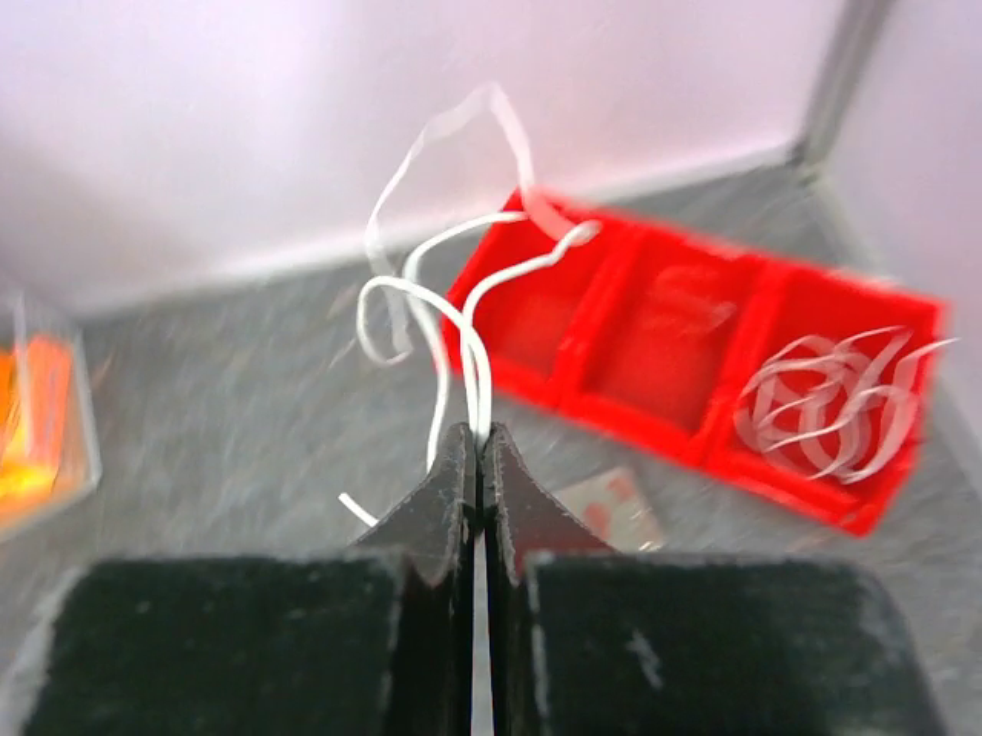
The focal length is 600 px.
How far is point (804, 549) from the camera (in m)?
0.448
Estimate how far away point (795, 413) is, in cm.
48.1
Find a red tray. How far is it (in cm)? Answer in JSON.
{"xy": [639, 338], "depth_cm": 55.3}
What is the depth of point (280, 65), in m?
0.498
